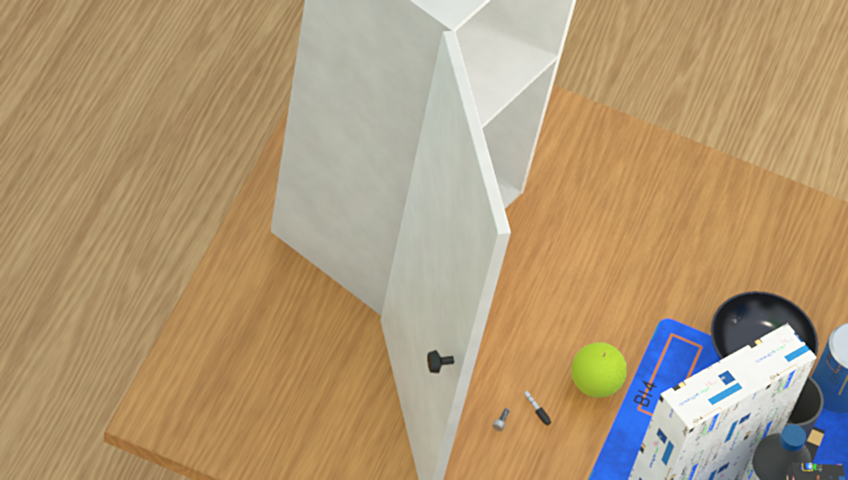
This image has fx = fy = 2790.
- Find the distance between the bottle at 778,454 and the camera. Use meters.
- ~3.37 meters
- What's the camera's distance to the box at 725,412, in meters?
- ~3.25 meters
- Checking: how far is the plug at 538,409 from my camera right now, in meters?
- ~3.53 meters
